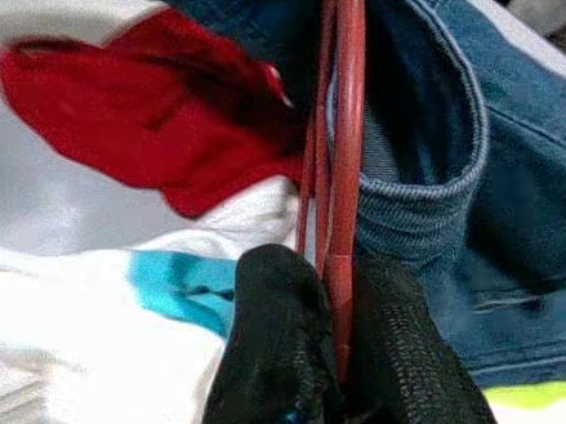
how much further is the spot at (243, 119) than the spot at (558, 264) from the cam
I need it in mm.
140

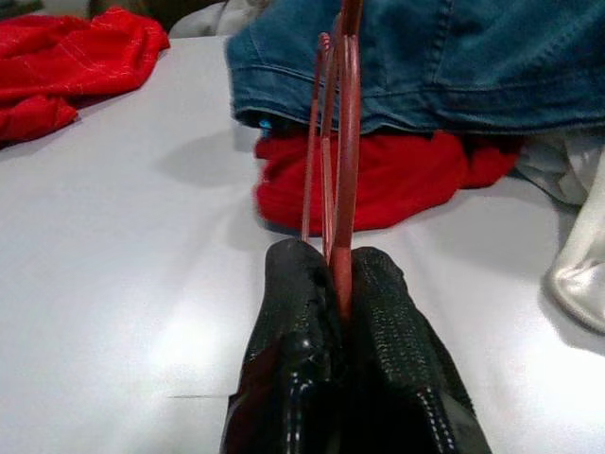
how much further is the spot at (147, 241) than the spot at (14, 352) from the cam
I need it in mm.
58

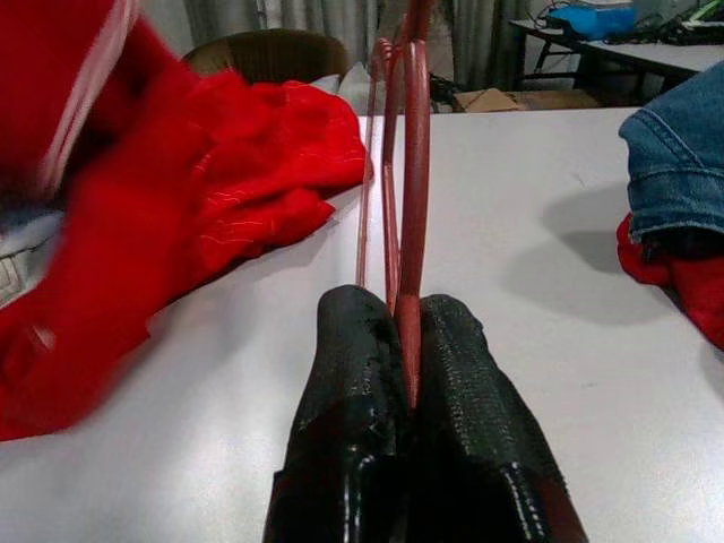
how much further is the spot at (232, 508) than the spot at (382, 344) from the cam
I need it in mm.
102

